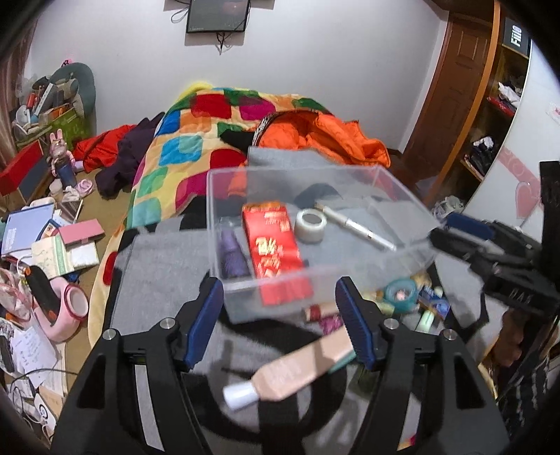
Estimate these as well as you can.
To carry the red packet at pixel x=275, y=239 over to the blue tape roll at pixel x=401, y=293, should the arm head toward the right side of the frame?

Yes

Counting the blue tape roll at pixel x=401, y=293 and the red packet at pixel x=275, y=239, how many lie further right in the image than the red packet at pixel x=275, y=239: none or one?

One

